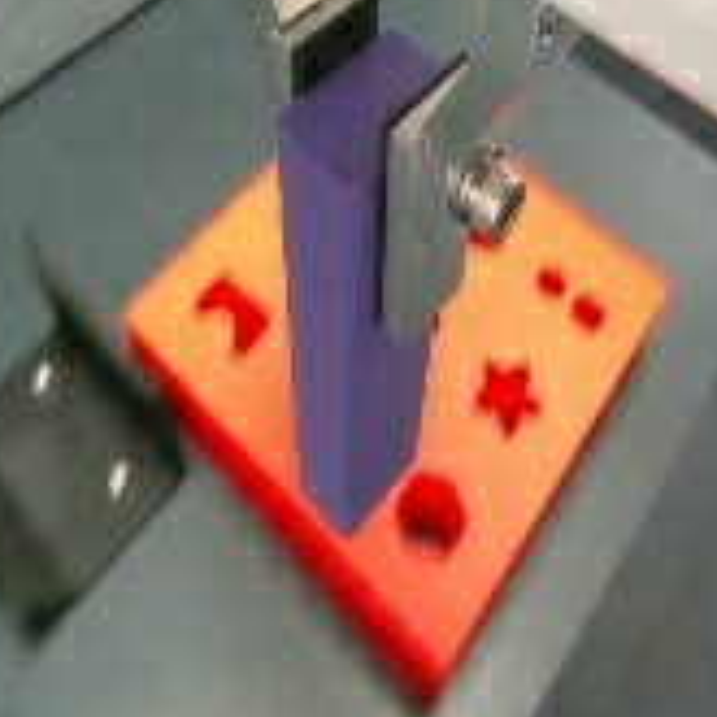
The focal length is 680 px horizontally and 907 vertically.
The depth of point [123, 71] is 54.8 cm.
Looking through the camera, point [306, 67] is about 14.2 cm away.
The straight-line distance between point [228, 241] and point [619, 549] is 26.6 cm.
Point [653, 614] is at a depth of 33.9 cm.
